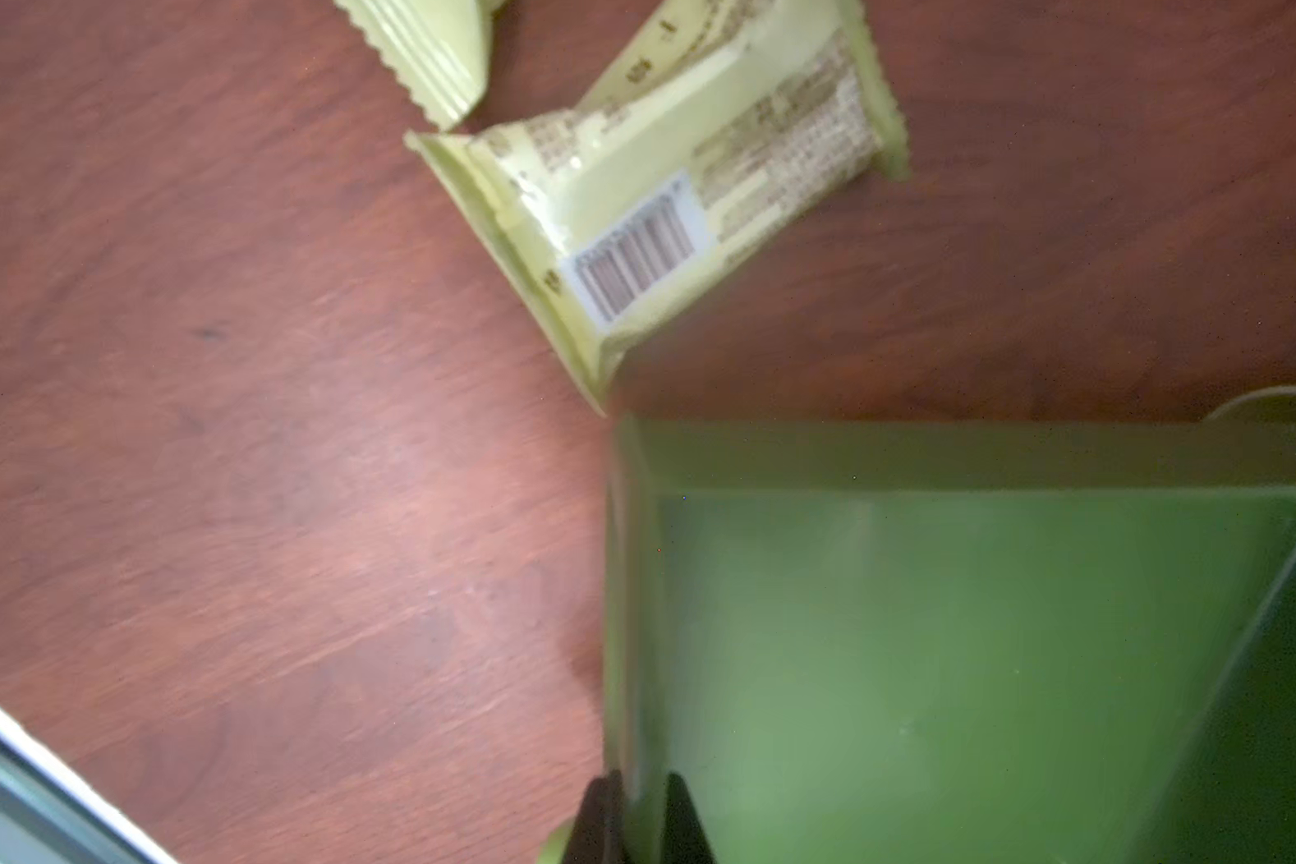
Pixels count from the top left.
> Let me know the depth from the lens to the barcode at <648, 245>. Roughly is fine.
10 centimeters
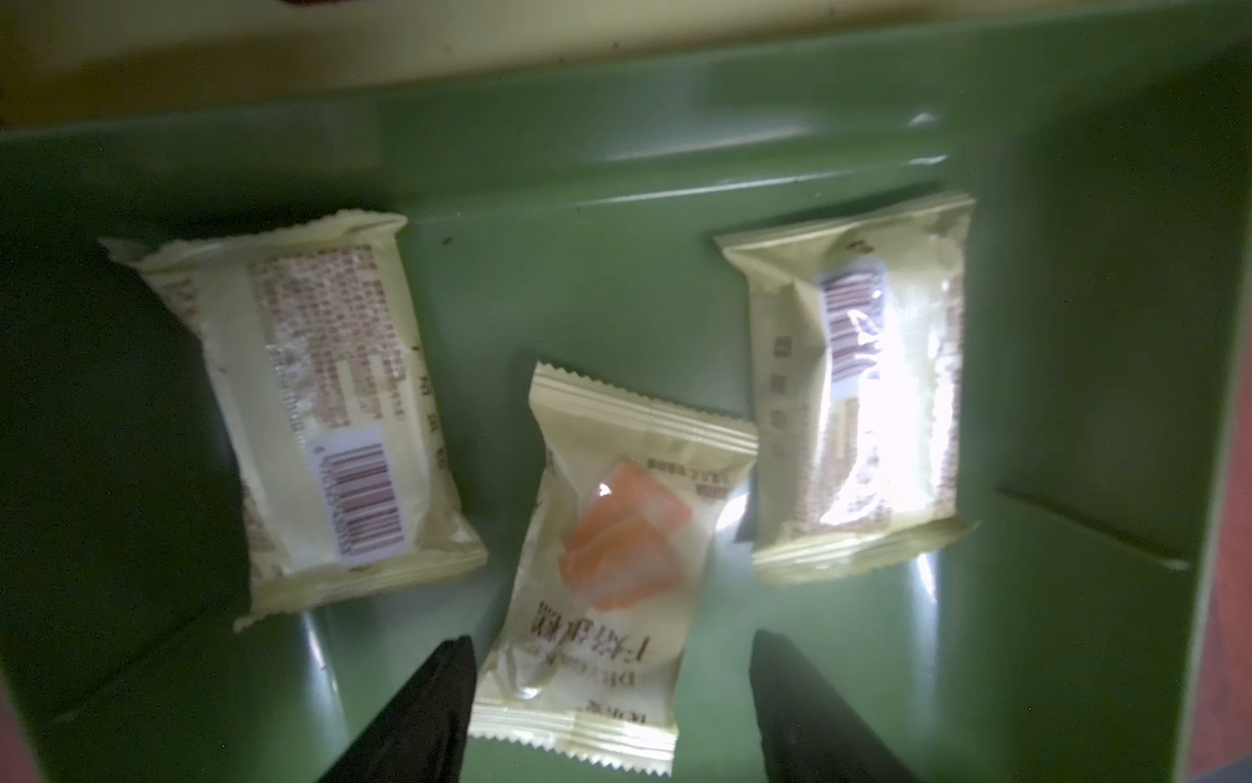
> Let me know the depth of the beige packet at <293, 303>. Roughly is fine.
9 centimeters
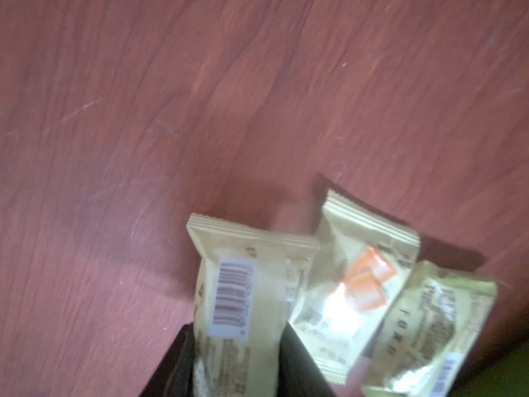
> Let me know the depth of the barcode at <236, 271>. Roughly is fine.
7 centimeters
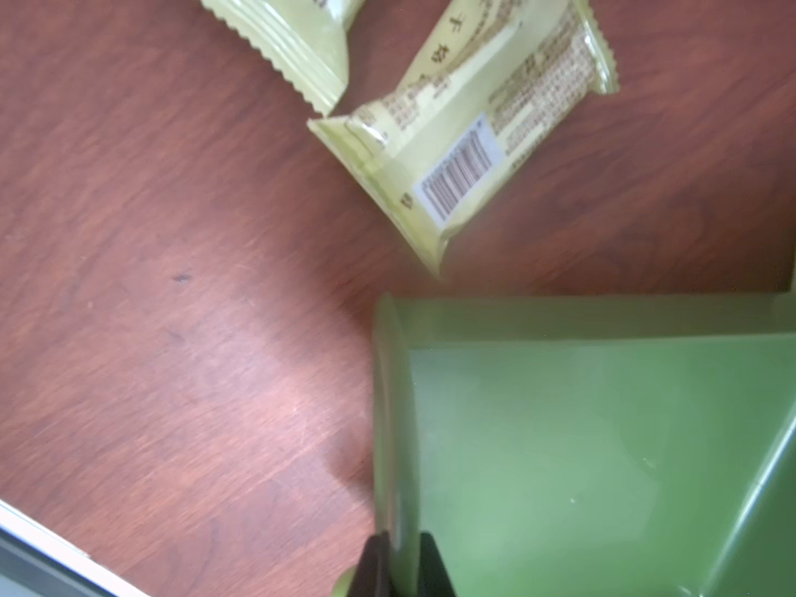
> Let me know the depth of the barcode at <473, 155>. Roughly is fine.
10 centimeters
